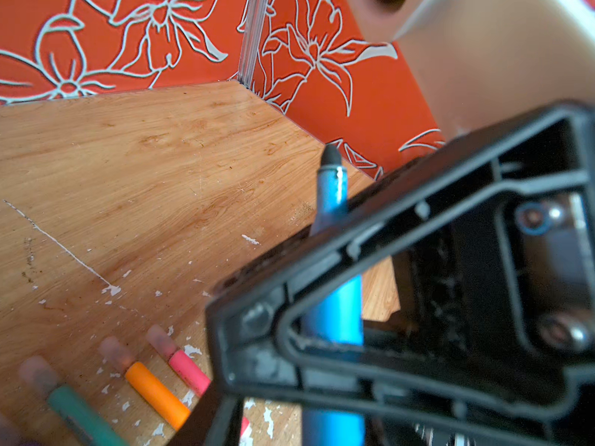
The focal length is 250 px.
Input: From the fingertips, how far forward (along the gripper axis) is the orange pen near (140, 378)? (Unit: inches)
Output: 3 inches.
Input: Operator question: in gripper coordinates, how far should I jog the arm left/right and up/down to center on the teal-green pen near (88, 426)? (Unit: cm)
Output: 16 centimeters left / 14 centimeters down.
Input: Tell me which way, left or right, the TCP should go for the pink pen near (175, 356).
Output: Left.
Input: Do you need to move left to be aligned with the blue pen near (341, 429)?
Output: No.
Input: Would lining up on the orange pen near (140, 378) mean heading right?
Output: No.
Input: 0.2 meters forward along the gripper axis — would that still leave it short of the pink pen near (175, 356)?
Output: No.
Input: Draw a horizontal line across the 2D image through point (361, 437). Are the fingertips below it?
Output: No.
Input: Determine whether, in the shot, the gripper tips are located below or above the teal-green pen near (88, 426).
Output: Above.
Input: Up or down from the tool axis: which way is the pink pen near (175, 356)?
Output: Down.
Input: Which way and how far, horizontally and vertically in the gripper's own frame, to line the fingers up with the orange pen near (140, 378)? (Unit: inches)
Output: 5 inches left / 5 inches down.
